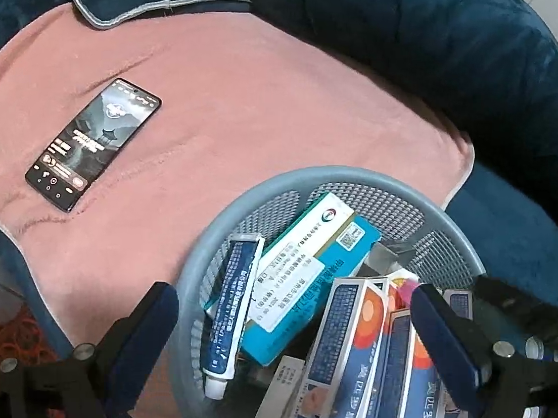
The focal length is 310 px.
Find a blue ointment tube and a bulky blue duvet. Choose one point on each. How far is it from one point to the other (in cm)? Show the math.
Blue ointment tube: pixel (230, 310), depth ≈ 16.2 cm
Bulky blue duvet: pixel (425, 17), depth ≈ 39.0 cm
Gap across the image ≈ 41.6 cm
Depth gap = 39.0 - 16.2 = 22.8 cm
Total distance = √(gap across the image² + depth gap²) = √(41.6² + 22.8²) = 47.4 cm
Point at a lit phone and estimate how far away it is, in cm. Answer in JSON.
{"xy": [94, 146], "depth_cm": 24.8}
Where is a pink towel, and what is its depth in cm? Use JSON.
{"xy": [248, 93], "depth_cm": 36.1}
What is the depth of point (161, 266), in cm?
22.9
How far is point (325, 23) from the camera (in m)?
0.459
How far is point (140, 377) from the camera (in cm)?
7.6
